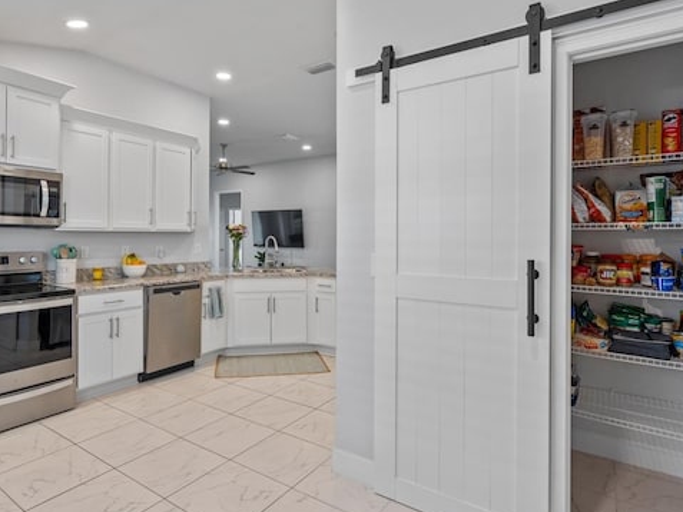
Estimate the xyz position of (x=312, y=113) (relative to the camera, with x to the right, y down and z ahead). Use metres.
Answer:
(-0.37, -1.78, 5.30)

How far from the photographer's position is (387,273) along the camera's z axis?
2111mm

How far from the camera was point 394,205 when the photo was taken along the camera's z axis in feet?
6.80

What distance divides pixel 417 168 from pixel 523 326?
0.81 metres

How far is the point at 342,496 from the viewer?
2153 mm

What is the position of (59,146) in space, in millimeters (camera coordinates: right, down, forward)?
(-2203, -855, 3120)

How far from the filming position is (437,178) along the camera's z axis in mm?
1969

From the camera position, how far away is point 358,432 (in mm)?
2303

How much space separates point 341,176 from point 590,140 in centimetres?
134

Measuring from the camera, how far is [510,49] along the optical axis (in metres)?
1.78

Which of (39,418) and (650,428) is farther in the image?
(39,418)

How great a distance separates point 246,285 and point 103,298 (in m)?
1.52

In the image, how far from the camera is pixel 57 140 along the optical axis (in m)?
3.08

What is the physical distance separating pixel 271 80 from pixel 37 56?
2006 millimetres

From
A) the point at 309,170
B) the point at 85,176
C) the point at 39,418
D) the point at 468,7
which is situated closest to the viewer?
the point at 468,7

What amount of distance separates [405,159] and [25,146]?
2.75 metres

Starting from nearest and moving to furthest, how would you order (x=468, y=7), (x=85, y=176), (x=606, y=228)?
(x=468, y=7) → (x=606, y=228) → (x=85, y=176)

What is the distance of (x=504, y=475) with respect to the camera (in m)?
1.88

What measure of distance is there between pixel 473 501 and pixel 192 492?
131cm

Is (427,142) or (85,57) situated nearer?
(427,142)

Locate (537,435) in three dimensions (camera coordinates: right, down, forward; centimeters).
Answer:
(75, 70, 180)

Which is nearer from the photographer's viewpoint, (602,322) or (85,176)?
(602,322)

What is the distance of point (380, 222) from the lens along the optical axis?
83.6 inches
